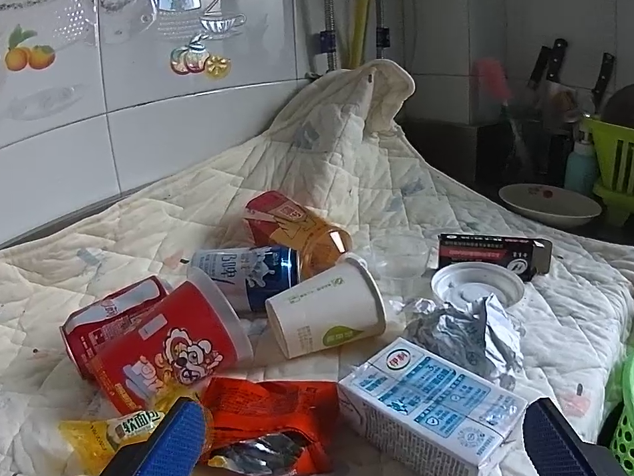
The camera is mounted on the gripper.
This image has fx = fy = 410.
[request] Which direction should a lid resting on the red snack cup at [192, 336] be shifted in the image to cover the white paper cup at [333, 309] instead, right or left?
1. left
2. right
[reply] 2.
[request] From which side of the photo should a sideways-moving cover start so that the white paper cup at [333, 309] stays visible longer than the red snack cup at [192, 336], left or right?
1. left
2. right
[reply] 1.
